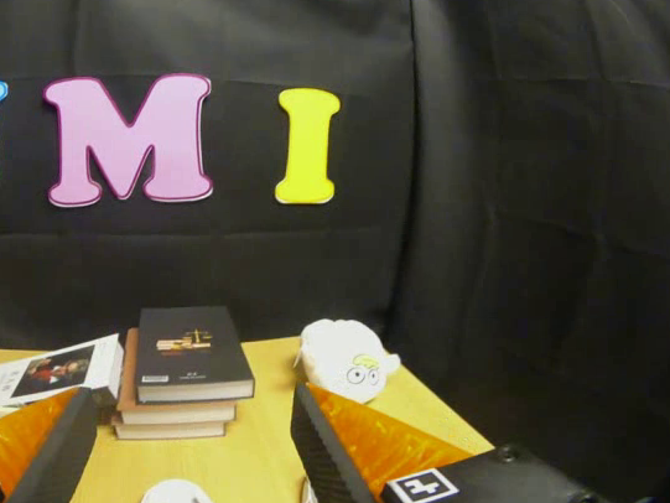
closer to viewer the spot at pixel (383, 311) vs the spot at pixel (481, 227)	the spot at pixel (481, 227)
front-most of the spot at pixel (450, 248), the spot at pixel (336, 0)	the spot at pixel (336, 0)
distance from camera to the spot at pixel (37, 291)	73.8 cm
